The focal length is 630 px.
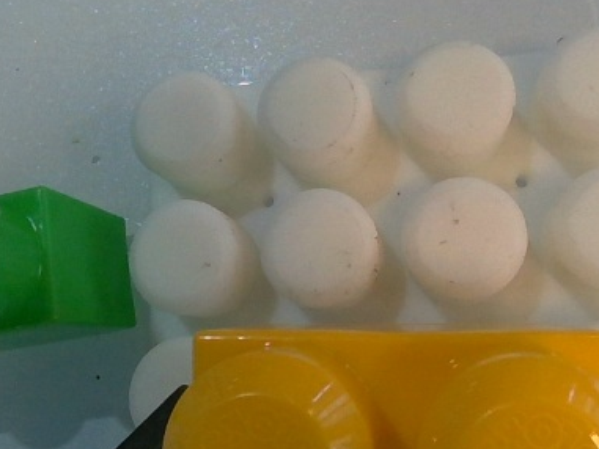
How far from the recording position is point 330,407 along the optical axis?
7.1cm

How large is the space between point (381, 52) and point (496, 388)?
123 mm

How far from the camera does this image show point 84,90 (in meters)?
0.19

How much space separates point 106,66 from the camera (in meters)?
0.19

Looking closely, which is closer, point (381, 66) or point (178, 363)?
point (178, 363)

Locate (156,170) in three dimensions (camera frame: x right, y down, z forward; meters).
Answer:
(-0.033, -0.012, 0.151)

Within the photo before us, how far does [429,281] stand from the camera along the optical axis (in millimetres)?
130

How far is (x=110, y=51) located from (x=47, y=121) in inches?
1.09

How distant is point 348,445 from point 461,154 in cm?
8.3

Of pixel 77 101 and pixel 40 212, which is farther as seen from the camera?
pixel 77 101

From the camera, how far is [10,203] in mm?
137

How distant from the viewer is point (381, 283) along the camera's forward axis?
13.9 centimetres

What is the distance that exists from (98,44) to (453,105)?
0.11 m

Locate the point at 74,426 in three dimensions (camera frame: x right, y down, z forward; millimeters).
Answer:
(-61, 55, 169)

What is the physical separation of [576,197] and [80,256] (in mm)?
110

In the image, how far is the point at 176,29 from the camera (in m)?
0.19

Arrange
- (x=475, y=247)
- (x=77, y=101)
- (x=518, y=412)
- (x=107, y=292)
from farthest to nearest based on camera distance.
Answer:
(x=77, y=101), (x=107, y=292), (x=475, y=247), (x=518, y=412)

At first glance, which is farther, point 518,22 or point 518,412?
point 518,22

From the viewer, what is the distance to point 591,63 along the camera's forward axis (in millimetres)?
131

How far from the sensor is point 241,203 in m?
0.15

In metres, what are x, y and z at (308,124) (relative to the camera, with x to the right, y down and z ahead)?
(0.002, -0.022, 0.141)

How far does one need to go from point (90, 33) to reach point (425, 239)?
0.12 metres

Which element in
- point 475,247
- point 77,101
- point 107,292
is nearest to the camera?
point 475,247
